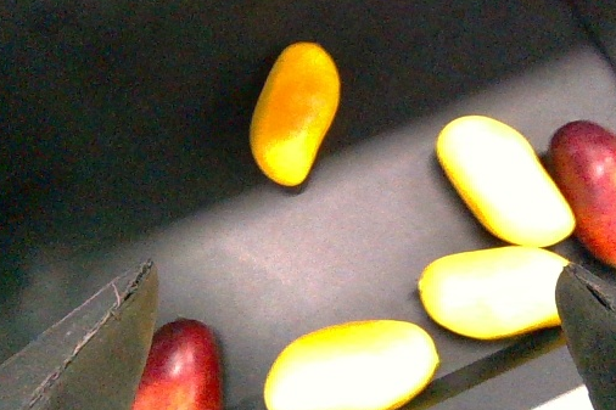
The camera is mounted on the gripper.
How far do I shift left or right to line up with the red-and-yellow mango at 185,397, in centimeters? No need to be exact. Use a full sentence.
To be in line with the red-and-yellow mango at 185,397, the fingertips should slide 9 centimeters to the left.
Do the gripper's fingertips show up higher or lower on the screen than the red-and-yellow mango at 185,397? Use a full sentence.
The gripper's fingertips are higher in the frame.
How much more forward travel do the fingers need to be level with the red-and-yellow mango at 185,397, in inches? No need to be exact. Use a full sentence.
The forward offset of the red-and-yellow mango at 185,397 from the gripper's fingertips along the tool axis is 4 inches.
